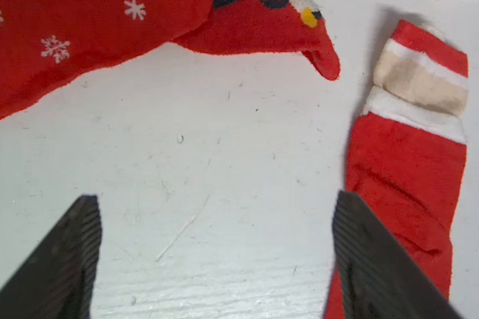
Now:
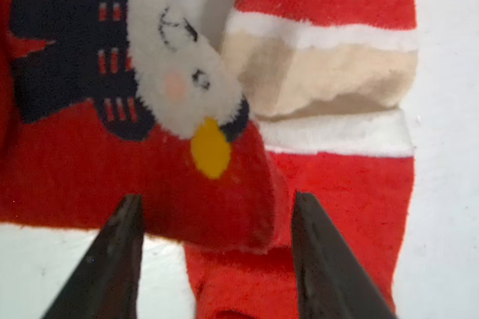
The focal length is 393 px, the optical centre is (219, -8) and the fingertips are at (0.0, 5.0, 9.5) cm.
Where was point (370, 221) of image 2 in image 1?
[441, 182]
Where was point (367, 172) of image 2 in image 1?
[442, 148]
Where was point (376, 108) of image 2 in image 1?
[448, 113]
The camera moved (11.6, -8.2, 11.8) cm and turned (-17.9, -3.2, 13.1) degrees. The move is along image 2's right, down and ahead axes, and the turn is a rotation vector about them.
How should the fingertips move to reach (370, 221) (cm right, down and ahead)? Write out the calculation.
Same point in image 1: (441, 182)
Lens distortion: small
Corrected for the turn = (441, 182) rotated by (17.9, 3.2, -13.1) degrees = (475, -2)
Parallax in y = -2 − 221 = -223 px
Pixels from centre = -2 − (-8) = 6 px
Depth = (focal length × move down − pixels from centre × move ahead) ÷ parallax = (393 × (-8.2) − 6 × 11.8) ÷ (-223) = (-3222.6 − 70.8) ÷ (-223) = -3293.4 ÷ (-223) = 14.8 cm
Right of the camera ≈ 5.7 cm
Down from the camera ≈ 8.1 cm
Offset = (right, down, depth) − fingertips = (5.7, 8.1, 14.8) − (0.0, 5.0, 9.5) = (5.7, 3.1, 5.3) cm
Between the fingers? no
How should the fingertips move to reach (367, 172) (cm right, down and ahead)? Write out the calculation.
Same point in image 1: (442, 148)
Lens distortion: small
Corrected for the turn = (442, 148) rotated by (17.9, 3.2, -13.1) degrees = (475, -33)
Parallax in y = -33 − 172 = -205 px
Pixels from centre = -33 − (-8) = -25 px
Depth = (focal length × move down − pixels from centre × move ahead) ÷ parallax = (393 × (-8.2) − (-25) × 11.8) ÷ (-205) = (-3222.6 − (-295)) ÷ (-205) = -2927.6 ÷ (-205) = 14.3 cm
Right of the camera ≈ 5.3 cm
Down from the camera ≈ 6.1 cm
Offset = (right, down, depth) − fingertips = (5.3, 6.1, 14.3) − (0.0, 5.0, 9.5) = (5.3, 1.1, 4.8) cm
Between the fingers? no
